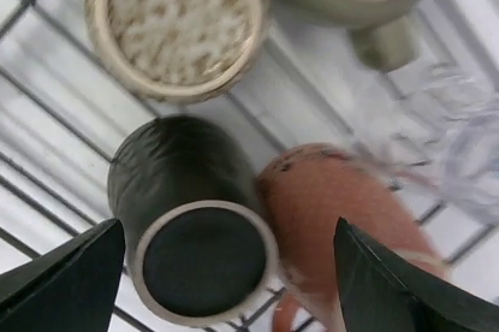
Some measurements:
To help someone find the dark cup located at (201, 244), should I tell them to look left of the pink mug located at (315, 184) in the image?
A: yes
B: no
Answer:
A
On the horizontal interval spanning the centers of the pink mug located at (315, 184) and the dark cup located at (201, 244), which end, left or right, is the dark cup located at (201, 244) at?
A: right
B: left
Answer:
B
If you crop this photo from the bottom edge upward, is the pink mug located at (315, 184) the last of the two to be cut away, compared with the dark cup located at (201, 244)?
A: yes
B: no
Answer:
A
